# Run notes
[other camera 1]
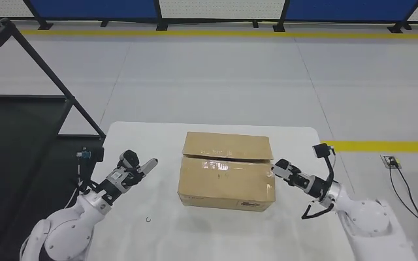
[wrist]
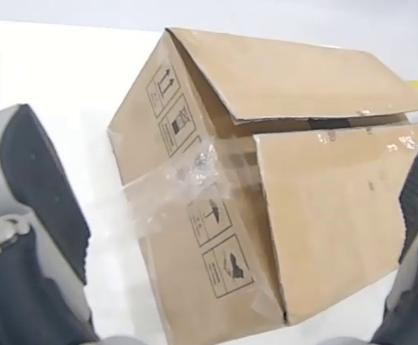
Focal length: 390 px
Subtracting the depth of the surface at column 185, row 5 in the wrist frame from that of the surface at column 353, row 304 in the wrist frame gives -120cm.
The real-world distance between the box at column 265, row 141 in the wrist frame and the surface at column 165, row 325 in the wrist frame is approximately 21cm.
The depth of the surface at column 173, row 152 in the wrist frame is 32cm.
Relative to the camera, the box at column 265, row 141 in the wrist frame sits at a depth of 26cm.
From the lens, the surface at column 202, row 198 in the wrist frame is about 29cm away.
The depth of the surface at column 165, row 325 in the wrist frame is 37cm.
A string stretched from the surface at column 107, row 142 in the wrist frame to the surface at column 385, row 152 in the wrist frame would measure 28cm.
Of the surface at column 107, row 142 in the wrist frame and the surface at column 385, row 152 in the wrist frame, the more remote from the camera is the surface at column 107, row 142 in the wrist frame.
